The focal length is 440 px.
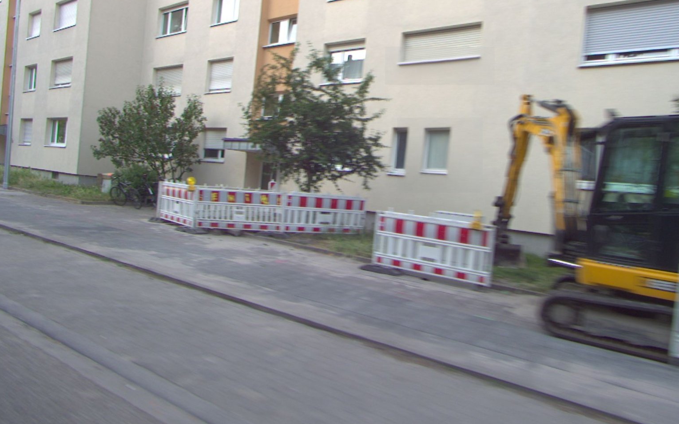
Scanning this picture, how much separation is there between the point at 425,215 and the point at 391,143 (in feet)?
7.93

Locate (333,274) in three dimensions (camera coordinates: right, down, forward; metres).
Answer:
(-0.10, 1.04, 7.66)

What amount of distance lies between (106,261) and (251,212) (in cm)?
782

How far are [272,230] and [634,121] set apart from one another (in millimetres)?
7835

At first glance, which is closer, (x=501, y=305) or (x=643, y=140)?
(x=643, y=140)

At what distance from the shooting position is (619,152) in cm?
489

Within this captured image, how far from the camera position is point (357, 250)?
9.44 m

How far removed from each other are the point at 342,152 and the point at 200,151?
35.3ft

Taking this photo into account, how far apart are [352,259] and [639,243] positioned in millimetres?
5087

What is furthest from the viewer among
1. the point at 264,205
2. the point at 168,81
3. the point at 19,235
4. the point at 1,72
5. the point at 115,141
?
the point at 1,72

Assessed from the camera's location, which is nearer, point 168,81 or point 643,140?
point 643,140

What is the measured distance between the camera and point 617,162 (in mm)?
4952

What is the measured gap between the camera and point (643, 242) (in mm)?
5452

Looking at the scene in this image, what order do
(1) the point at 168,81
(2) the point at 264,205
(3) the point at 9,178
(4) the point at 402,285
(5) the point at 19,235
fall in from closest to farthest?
(4) the point at 402,285
(5) the point at 19,235
(2) the point at 264,205
(3) the point at 9,178
(1) the point at 168,81

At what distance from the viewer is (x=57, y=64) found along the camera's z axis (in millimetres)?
22291

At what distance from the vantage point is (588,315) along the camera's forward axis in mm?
5004

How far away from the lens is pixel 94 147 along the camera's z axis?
67.8 feet

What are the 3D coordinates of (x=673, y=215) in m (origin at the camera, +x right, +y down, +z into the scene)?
(3.62, 0.03, 4.64)

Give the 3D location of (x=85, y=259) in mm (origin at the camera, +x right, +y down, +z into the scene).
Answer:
(-4104, 728, 7218)

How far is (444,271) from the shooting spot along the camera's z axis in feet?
24.5

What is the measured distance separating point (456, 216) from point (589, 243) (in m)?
6.88

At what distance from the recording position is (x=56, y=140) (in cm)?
2222

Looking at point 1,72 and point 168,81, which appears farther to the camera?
point 1,72
